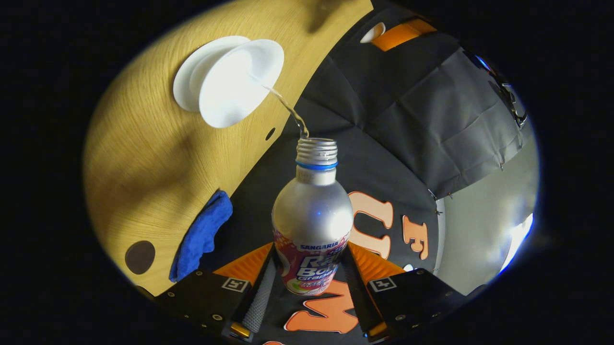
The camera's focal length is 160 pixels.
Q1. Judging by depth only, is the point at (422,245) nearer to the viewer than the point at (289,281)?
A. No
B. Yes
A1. A.

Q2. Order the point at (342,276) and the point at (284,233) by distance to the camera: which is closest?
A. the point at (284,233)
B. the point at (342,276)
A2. A.

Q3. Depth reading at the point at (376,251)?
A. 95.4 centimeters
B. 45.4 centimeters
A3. B.

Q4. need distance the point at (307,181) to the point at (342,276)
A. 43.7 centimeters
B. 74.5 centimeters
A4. A.

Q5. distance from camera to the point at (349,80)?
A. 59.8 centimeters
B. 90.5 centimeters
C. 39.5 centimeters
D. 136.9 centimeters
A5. A.

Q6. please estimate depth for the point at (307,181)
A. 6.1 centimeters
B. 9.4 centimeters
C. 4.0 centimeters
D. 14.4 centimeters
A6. B.

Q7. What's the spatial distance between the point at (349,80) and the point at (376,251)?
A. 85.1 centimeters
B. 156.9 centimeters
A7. A.

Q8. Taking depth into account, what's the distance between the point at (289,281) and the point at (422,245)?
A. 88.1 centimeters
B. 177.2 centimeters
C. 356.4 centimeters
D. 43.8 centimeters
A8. A.

